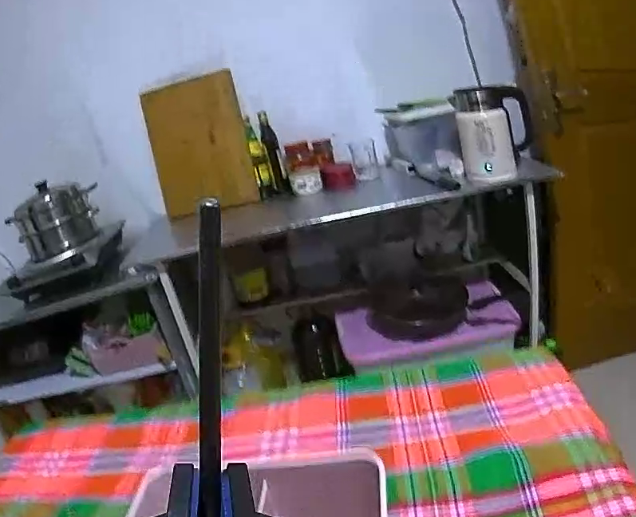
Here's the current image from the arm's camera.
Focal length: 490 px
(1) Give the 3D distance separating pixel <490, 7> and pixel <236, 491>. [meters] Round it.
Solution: 1.8
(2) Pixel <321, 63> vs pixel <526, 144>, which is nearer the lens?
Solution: pixel <526, 144>
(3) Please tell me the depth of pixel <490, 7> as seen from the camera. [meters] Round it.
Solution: 1.5
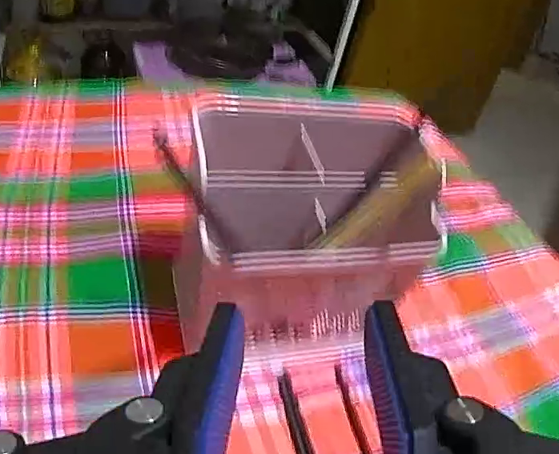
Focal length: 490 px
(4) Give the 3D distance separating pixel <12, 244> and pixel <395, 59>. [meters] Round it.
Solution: 1.5
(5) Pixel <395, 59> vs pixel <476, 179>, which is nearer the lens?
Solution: pixel <476, 179>
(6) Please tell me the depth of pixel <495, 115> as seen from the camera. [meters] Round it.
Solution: 2.4
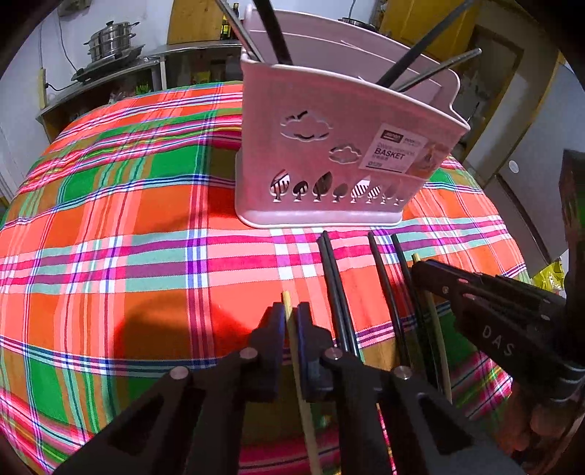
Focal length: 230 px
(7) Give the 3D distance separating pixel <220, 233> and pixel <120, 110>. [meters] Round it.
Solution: 0.3
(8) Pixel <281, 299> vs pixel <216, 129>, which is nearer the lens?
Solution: pixel <281, 299>
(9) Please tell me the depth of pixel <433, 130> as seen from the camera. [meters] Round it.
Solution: 0.1
